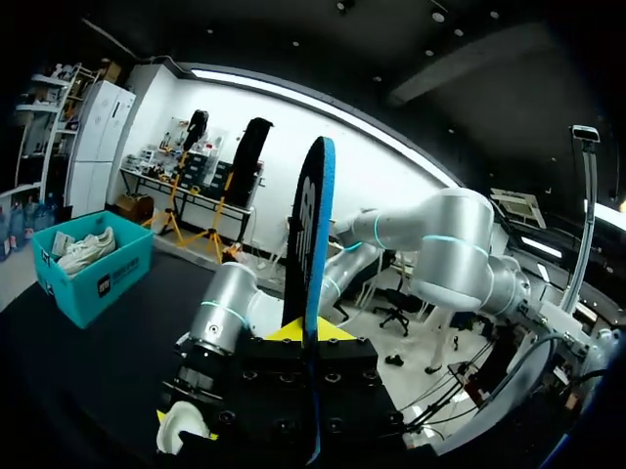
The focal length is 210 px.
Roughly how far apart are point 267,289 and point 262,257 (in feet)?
7.86

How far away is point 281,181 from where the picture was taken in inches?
116.11

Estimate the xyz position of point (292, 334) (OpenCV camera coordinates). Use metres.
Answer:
(-0.009, 0.046, 0.093)

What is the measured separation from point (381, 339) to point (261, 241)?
2219 millimetres

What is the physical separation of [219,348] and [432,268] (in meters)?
0.37

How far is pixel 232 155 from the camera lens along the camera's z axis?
2.75 m

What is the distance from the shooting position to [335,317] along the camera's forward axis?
7.997ft

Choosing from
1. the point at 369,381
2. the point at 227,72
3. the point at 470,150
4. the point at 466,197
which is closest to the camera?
the point at 369,381

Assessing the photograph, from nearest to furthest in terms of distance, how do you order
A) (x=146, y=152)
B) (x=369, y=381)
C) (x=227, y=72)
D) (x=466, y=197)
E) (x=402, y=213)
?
(x=369, y=381) < (x=466, y=197) < (x=402, y=213) < (x=227, y=72) < (x=146, y=152)

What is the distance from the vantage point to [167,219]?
8.000 feet

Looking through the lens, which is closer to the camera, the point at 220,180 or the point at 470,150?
the point at 220,180

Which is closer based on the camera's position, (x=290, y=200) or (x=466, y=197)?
(x=466, y=197)

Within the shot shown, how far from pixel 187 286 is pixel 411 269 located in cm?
354.7

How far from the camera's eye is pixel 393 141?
2778mm

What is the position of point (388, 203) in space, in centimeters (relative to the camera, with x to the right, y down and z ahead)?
(130.8, -60.7, 328.0)

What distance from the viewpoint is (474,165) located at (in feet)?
9.46

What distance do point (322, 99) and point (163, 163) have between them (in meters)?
2.62

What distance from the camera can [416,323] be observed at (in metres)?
3.07

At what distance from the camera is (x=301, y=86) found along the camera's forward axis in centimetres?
233.1

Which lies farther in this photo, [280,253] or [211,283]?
[280,253]

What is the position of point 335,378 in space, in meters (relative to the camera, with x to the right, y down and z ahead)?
(0.010, 0.054, 0.066)

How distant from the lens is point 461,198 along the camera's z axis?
24.0cm

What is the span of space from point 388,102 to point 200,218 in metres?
3.42
